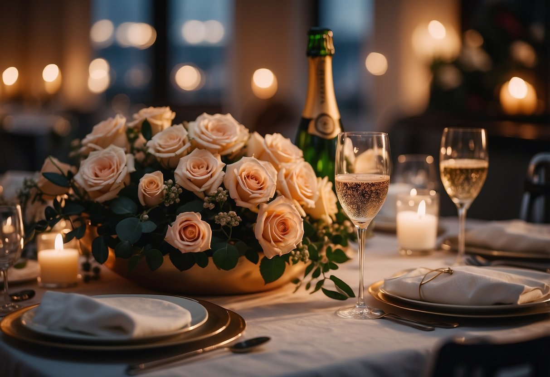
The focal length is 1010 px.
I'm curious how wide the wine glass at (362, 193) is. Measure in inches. 2.4 in.
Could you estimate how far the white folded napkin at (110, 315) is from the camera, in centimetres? 103.6 cm.
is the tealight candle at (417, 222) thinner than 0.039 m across No.
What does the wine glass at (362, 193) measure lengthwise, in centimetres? 22.2 cm.
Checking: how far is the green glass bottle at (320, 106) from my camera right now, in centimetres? 151.5 cm.
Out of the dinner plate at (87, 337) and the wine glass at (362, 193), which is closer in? The dinner plate.
